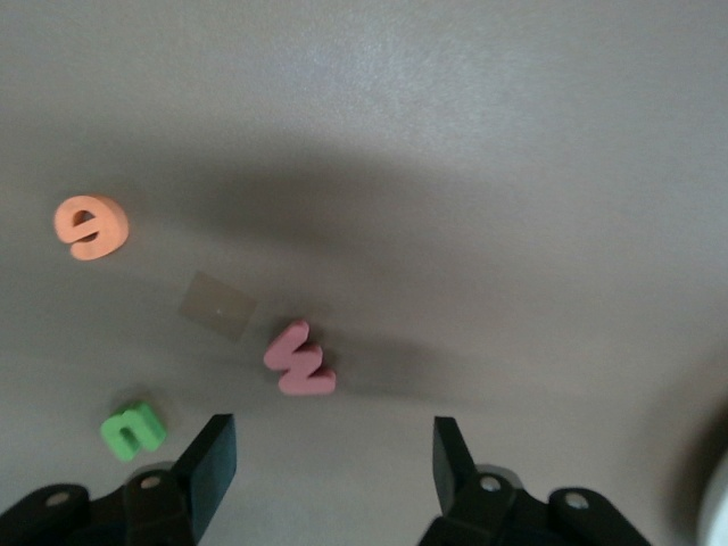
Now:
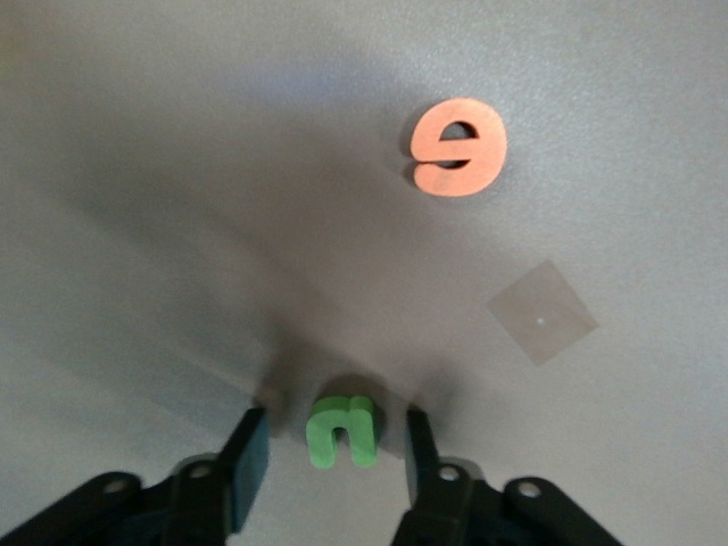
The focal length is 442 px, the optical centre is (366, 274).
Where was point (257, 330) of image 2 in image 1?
[46, 381]
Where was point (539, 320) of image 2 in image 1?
[218, 311]
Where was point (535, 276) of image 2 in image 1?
[197, 284]
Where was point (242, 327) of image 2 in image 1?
[36, 382]
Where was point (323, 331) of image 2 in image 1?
[87, 367]
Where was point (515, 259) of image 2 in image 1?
[177, 278]
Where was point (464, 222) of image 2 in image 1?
[131, 266]
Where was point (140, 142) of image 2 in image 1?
out of view
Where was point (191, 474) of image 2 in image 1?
on the gripper
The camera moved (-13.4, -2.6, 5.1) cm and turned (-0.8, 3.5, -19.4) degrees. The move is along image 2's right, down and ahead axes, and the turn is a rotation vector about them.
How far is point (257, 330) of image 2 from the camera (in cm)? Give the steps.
Same point in image 1: (46, 381)
Lens distortion: small
Corrected for the turn = (46, 381) rotated by (0.8, -3.5, 19.4) degrees = (-14, 257)
Parallax in x = -14 - 257 = -271 px
Pixels from centre = -14 - 366 = -380 px
Depth = (focal length * move right - pixels from centre * move ahead) / parallax = (442 * (-13.4) - (-380) * 5.1) / (-271) = (-5922.8 - (-1938)) / (-271) = -3984.8 / (-271) = 14.7 cm
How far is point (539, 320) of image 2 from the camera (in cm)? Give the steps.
Same point in image 1: (218, 311)
Lens distortion: small
Corrected for the turn = (218, 311) rotated by (0.8, -3.5, 19.4) degrees = (185, 249)
Parallax in x = 185 - 539 = -354 px
Pixels from centre = 185 - 366 = -181 px
Depth = (focal length * move right - pixels from centre * move ahead) / parallax = (442 * (-13.4) - (-181) * 5.1) / (-354) = (-5922.8 - (-923.1)) / (-354) = -4999.7 / (-354) = 14.1 cm
